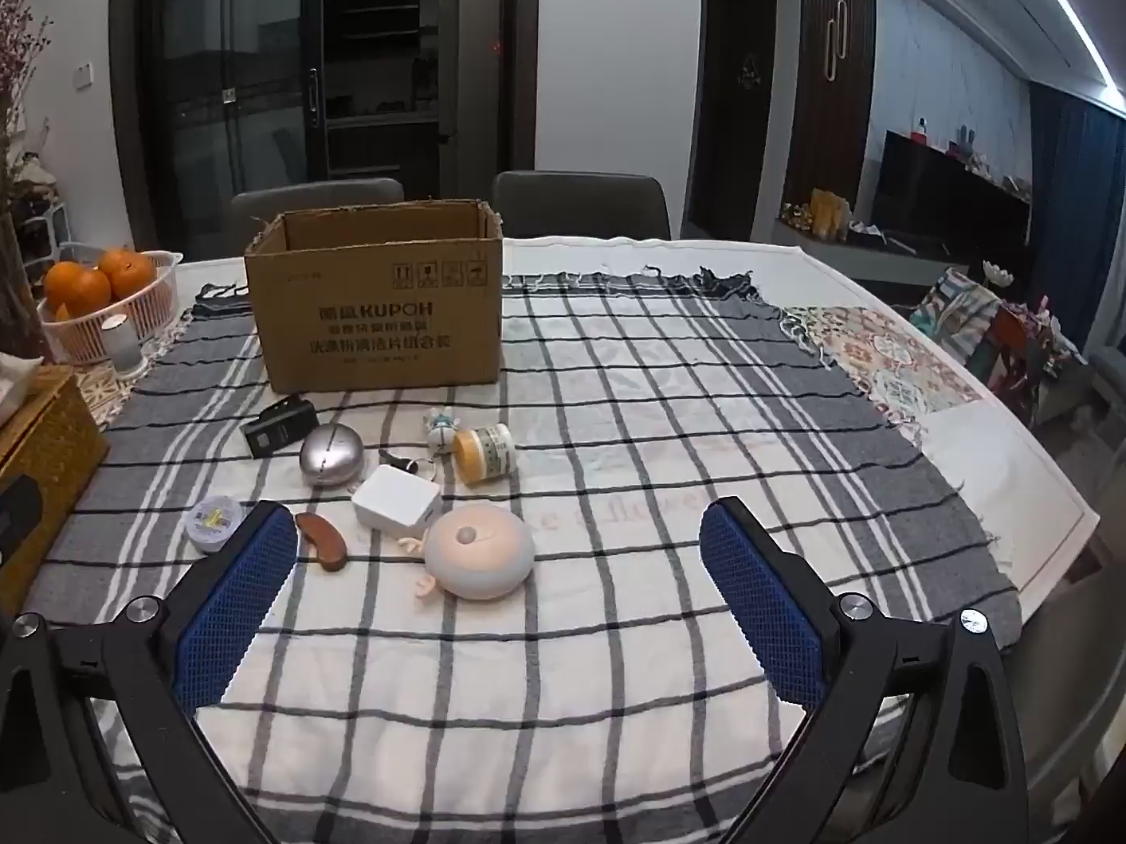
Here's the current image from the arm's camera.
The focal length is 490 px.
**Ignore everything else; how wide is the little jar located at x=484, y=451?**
Approx. 4.7 cm.

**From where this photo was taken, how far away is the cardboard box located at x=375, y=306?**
Approx. 42.1 cm.

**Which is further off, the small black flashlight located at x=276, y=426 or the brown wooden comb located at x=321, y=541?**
The small black flashlight.

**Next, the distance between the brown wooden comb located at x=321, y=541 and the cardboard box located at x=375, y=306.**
Approx. 20.6 cm.

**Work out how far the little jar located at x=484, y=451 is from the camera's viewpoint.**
Approx. 36.1 cm.

